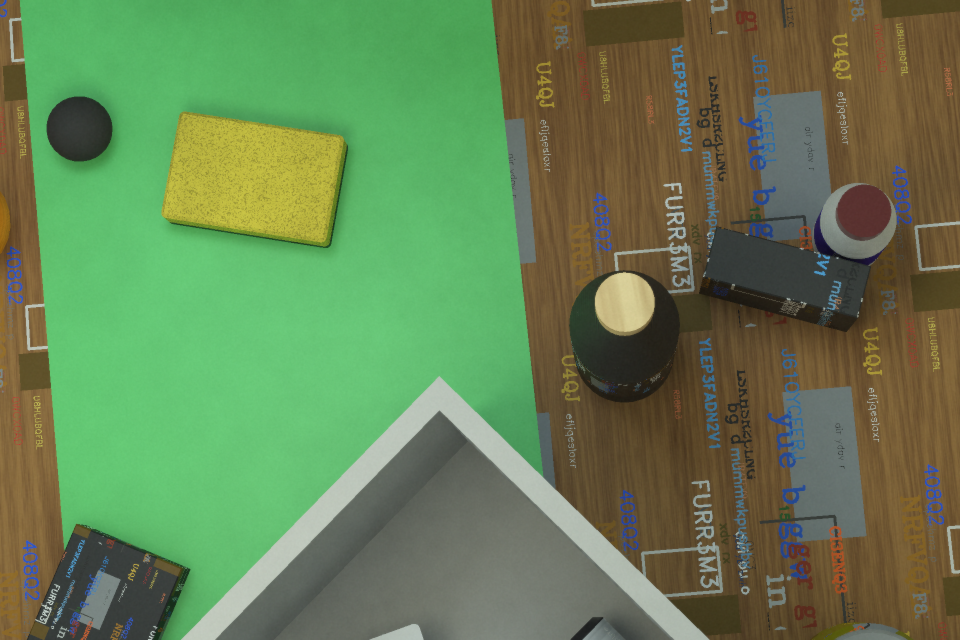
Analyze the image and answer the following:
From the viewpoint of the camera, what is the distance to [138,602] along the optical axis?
4.409 ft

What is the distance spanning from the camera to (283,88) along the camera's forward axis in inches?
55.34

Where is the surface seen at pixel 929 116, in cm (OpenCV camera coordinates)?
(27.2, -12.3, 138.0)

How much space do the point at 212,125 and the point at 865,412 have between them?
0.429m

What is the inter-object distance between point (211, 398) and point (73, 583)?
0.452ft

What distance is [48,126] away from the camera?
1379 millimetres

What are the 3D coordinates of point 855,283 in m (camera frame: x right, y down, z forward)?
(0.214, -0.021, 1.301)

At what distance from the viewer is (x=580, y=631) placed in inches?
50.95

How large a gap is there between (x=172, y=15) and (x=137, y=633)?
15.01 inches

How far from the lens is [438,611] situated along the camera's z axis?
1357 mm

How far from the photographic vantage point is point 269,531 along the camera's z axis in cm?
137.2

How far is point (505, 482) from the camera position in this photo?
4.475 feet

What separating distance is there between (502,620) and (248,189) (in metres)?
0.300

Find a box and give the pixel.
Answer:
(784, 279)

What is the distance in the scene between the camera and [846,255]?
131.0 centimetres
